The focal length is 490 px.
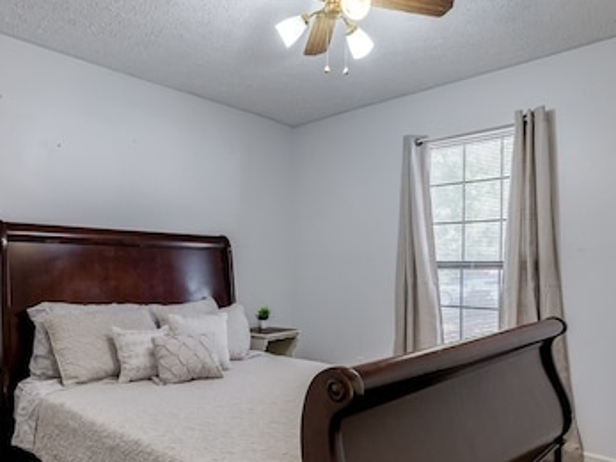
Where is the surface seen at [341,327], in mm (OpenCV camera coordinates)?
(280, 864, 4310)

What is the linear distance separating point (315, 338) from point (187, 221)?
63.1 inches

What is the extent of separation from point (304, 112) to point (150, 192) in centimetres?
160

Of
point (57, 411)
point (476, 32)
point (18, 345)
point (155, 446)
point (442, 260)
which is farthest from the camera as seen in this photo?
point (442, 260)

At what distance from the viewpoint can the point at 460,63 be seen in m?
3.50

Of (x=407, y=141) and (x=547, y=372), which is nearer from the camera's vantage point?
(x=547, y=372)

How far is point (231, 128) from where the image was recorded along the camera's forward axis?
4281mm

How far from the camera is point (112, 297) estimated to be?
3076mm

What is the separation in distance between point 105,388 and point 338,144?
2.93 m

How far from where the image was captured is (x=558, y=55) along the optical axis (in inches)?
134

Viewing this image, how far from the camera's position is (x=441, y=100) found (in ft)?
12.8

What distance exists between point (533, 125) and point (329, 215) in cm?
176

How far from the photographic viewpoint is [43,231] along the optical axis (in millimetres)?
2844

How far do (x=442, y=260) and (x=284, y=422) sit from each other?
7.45ft

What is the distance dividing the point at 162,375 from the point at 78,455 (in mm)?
642

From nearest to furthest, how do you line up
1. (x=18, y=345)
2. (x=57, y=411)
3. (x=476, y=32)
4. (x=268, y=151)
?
(x=57, y=411) < (x=18, y=345) < (x=476, y=32) < (x=268, y=151)

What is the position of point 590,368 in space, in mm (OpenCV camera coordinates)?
(1731, 867, 3146)

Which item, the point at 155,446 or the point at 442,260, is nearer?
the point at 155,446

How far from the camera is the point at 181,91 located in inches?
153

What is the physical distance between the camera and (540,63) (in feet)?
11.4

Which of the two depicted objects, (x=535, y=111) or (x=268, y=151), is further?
(x=268, y=151)

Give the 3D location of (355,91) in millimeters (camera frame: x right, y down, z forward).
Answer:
(348, -1053, 3961)

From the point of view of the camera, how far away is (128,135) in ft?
11.5
